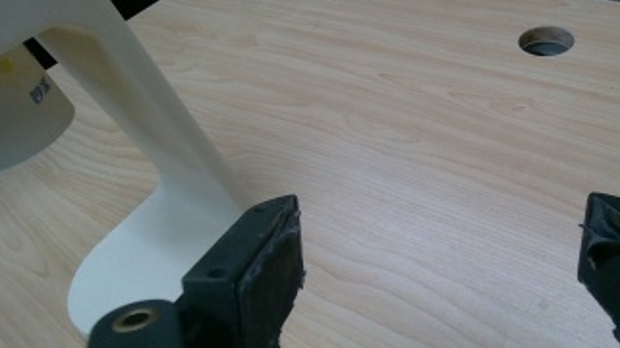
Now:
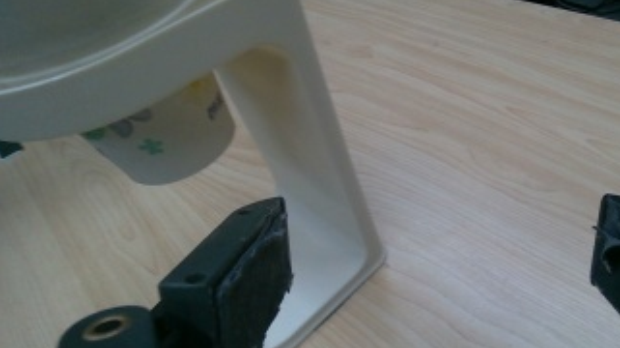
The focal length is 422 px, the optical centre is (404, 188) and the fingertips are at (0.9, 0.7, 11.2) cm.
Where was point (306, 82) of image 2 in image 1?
[129, 58]
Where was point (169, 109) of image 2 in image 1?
out of view
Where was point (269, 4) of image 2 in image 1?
out of view
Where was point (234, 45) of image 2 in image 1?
[24, 25]
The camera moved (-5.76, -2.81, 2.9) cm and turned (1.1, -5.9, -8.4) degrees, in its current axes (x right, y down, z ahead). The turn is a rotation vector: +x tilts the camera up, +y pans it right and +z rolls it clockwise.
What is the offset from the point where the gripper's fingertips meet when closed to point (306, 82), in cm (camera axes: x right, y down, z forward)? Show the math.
Same point in image 1: (129, 58)
Lens distortion: small
Corrected for the turn = (129, 58) rotated by (-1.1, 5.9, 8.4) degrees = (208, 41)
Shift in x = 208 - 306 = -98 px
Pixels from centre = 208 - 404 = -196 px
Depth = (focal length * move right - pixels from centre * move ahead) / shift = (422 * (-5.76) - (-196) * 2.9) / (-98) = (-2430.72 - (-568.4)) / (-98) = -1862.32 / (-98) = 19.0 cm
Right of the camera = (x - centre x) * depth / focal length = (306 - 404) * 19.0 / 422 = -4.4 cm
Down from the camera = (y - centre y) * depth / focal length = (82 - 188) * 19.0 / 422 = -4.8 cm
Offset = (right, down, depth) - fingertips = (-4.4, -4.8, 19.0) - (0.9, 0.7, 11.2) = (-5.3, -5.5, 7.8) cm
Between the fingers? no
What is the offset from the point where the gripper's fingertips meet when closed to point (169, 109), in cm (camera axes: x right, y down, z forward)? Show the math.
Same point in image 1: out of view, so can't triangulate
Estimated depth ≈ 16.1 cm
Right of the camera ≈ -9.1 cm
Down from the camera ≈ -3.1 cm
Offset = (right, down, depth) - fingertips = (-9.1, -3.1, 16.1) - (0.9, 0.7, 11.2) = (-10.0, -3.8, 4.9) cm
Between the fingers? no
